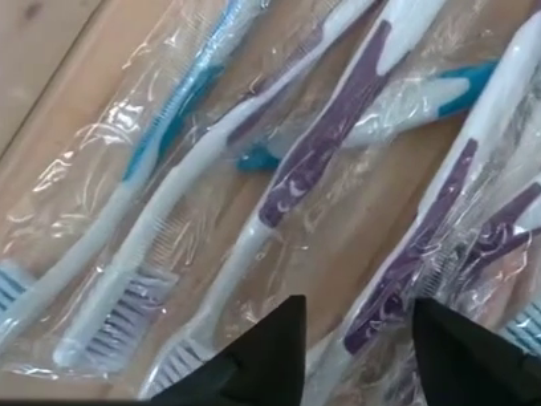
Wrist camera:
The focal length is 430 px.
Operator: up or down, tool frame, gripper line to the white toothbrush located at column 89, row 332, how far
Robot: 6 millimeters down
Operator: Should the TCP slide left or right to align with the white toothbrush located at column 89, row 332?
Robot: left
